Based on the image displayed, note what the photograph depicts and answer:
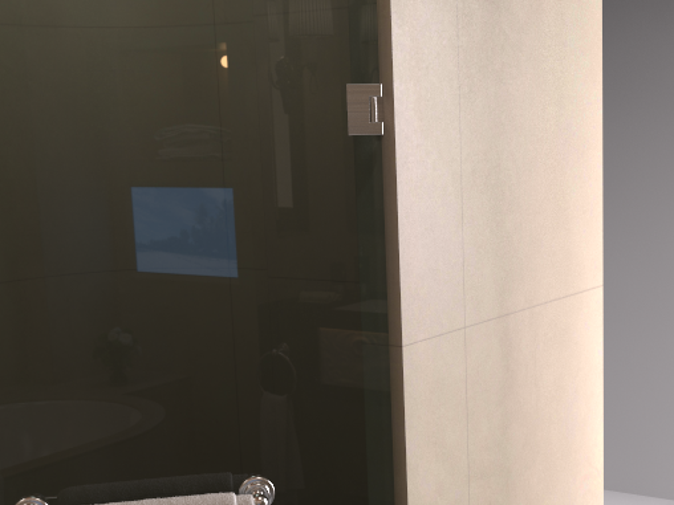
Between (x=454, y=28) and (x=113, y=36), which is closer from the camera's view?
(x=454, y=28)

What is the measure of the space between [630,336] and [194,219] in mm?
1988

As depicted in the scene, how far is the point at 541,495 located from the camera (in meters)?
2.40

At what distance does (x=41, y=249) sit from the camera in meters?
5.03

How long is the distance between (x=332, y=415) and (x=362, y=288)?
2.06 ft

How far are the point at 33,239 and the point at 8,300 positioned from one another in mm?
285

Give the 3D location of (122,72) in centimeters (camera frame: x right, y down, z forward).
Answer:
(-92, -78, 534)

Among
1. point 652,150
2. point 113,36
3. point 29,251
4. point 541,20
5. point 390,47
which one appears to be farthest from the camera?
point 113,36

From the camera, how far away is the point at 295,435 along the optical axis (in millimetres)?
5138

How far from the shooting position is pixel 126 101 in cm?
533

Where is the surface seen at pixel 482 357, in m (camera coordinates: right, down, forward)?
(0.27, 0.20, 2.19)

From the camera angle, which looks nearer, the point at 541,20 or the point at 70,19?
the point at 541,20

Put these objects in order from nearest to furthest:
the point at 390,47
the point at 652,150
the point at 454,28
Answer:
the point at 390,47, the point at 454,28, the point at 652,150

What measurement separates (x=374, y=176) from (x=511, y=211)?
110 inches

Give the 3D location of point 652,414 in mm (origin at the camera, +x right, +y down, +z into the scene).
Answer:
(1274, 653, 4639)

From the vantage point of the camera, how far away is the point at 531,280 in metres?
2.33

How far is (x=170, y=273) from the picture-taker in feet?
17.2

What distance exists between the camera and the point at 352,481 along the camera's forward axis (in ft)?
16.8

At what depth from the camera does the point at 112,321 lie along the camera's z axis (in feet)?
16.8

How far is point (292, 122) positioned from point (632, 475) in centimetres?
217

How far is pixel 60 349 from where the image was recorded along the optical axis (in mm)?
4975

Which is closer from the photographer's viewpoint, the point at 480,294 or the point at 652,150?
the point at 480,294

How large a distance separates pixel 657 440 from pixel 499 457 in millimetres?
2605
